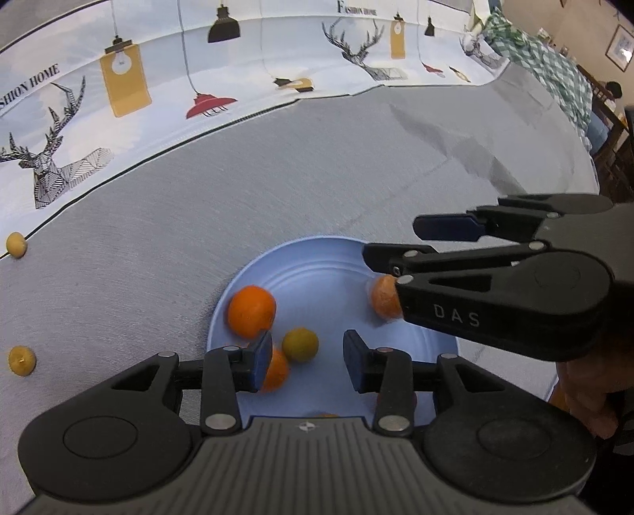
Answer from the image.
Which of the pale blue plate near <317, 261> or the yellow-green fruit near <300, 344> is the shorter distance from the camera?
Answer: the yellow-green fruit
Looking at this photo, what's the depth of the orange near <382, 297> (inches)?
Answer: 9.0 in
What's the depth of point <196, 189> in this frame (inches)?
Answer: 11.2 in
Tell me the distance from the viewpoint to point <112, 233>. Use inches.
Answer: 9.5 in
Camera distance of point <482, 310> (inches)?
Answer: 3.4 in
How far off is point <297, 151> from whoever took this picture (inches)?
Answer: 13.3 in
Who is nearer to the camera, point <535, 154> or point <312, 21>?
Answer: point <312, 21>
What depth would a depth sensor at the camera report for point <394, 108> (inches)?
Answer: 16.8 in
